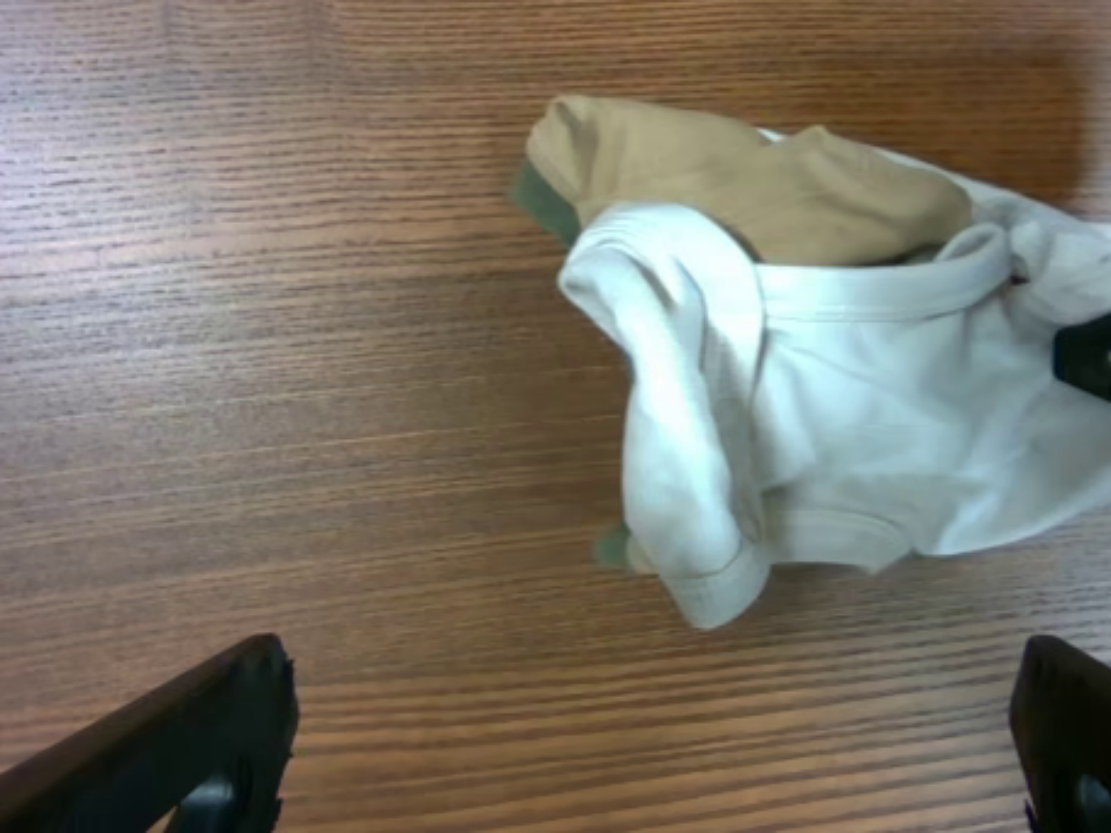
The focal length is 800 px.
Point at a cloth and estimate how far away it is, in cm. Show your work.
Location: (819, 201)
Opposite edges: (529, 157), (968, 220)
Apparent size = √((968 − 529)² + (220 − 157)²) = 443 px
True size ≈ 12.3 cm
Depth = focal length × true size / apparent size = 800 × 12.3 / 443 = 22.2 cm
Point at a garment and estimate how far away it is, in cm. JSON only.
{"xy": [858, 431], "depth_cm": 22.8}
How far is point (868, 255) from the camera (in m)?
0.216
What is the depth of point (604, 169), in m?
0.215
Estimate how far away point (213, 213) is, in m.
0.217
